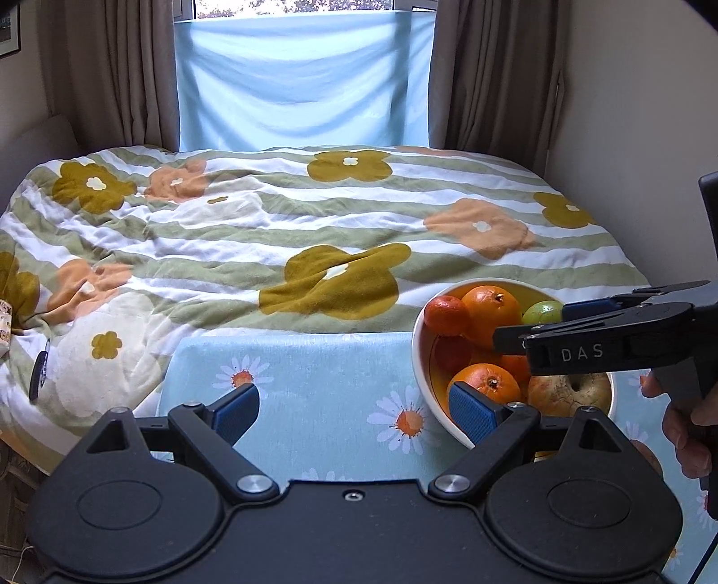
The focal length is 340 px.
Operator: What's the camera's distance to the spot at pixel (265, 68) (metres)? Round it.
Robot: 1.10 metres
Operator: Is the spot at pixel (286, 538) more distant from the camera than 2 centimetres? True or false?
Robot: true
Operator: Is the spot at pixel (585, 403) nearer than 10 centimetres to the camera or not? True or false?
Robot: false
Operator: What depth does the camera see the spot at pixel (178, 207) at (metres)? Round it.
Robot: 0.85 metres
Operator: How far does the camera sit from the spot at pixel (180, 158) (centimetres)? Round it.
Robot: 106 centimetres
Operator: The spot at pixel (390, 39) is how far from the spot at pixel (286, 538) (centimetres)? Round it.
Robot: 155 centimetres
